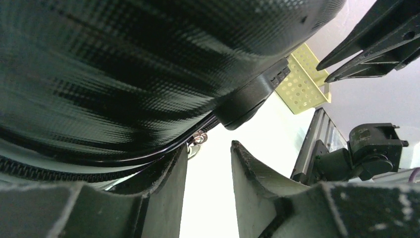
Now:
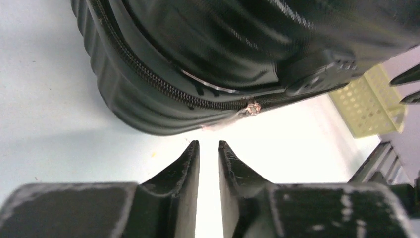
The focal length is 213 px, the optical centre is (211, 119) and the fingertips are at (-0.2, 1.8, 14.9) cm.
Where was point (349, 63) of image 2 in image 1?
[282, 72]
